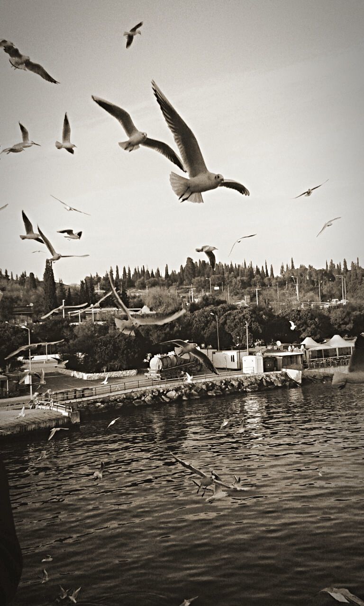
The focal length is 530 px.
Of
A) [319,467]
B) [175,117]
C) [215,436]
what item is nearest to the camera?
[175,117]

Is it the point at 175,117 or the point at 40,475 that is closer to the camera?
the point at 175,117

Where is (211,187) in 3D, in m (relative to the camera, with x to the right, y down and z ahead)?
(0.16, -0.64, 2.89)

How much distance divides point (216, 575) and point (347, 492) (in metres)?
3.41

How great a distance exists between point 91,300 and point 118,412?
38.5 ft

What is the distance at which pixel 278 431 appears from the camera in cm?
1377

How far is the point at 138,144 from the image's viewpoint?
338cm

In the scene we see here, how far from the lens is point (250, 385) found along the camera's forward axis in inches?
911

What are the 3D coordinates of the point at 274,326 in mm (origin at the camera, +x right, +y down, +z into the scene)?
(6230, 1585, 35562)

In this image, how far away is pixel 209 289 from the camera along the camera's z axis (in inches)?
2372

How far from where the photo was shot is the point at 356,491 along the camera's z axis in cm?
851

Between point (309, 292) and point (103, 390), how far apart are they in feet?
138

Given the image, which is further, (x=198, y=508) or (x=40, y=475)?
(x=40, y=475)

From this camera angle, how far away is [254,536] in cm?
693

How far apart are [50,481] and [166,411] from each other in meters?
8.43

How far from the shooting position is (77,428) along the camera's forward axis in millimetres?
15852

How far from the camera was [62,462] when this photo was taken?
11734 millimetres

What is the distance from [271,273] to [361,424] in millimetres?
61367

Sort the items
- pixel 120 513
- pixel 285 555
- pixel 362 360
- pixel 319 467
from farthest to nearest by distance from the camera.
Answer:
pixel 319 467 > pixel 120 513 > pixel 285 555 > pixel 362 360

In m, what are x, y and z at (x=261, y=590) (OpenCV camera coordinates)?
(0.84, 3.05, 5.58)

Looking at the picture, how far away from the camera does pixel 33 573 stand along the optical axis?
6.36m

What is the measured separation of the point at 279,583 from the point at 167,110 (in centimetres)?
513

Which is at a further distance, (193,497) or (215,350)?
(215,350)
